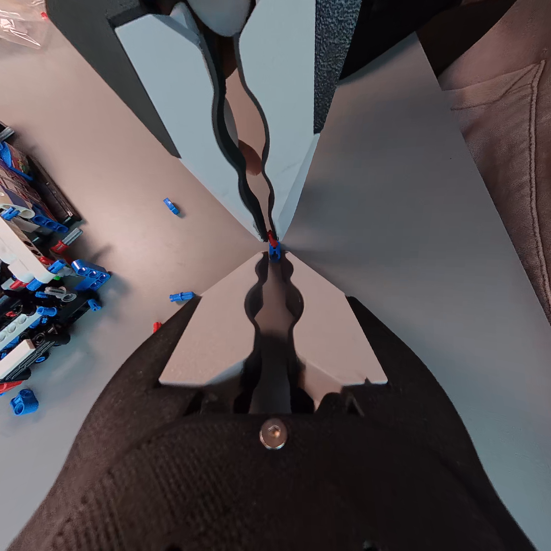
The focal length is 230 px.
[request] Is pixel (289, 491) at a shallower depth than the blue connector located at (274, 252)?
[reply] yep
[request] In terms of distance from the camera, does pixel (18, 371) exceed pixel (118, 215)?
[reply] nope
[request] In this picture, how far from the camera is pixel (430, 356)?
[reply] 12.7 cm
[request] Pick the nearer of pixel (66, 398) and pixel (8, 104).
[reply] pixel (66, 398)
